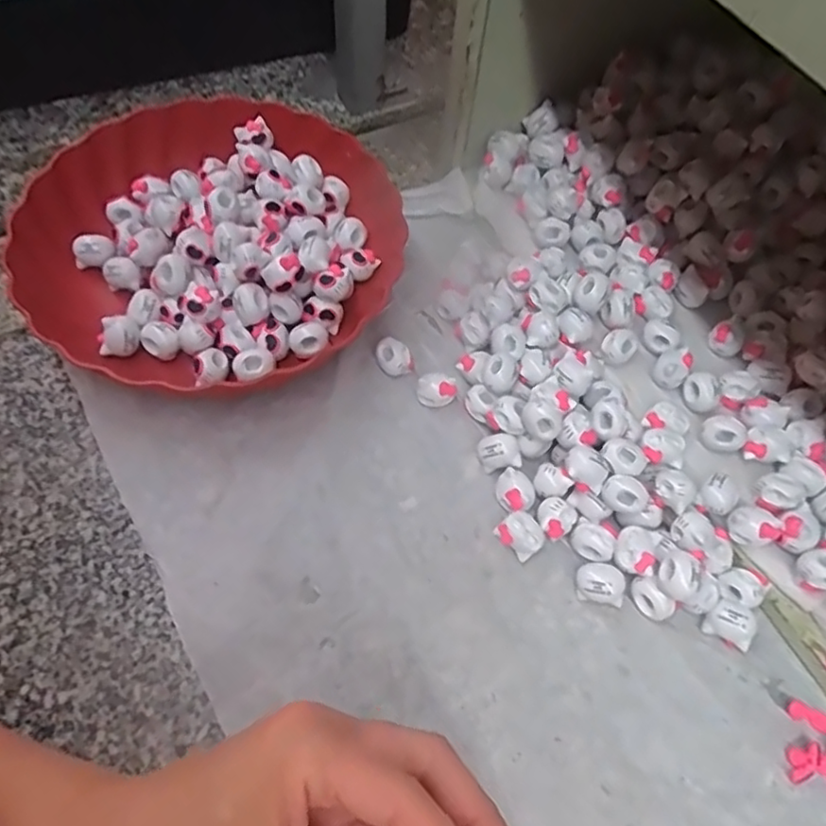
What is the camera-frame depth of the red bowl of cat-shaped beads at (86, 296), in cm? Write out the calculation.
Opposite edges: (0, 246), (406, 246)
Real span parallel to the image plane ≈ 28.0 cm
Apparent span = 406 − 0 = 406 px
Focal length ≈ 620 px
Depth = focal length × real span ÷ apparent span = 620 × 28.0 ÷ 406 = 42.8 cm
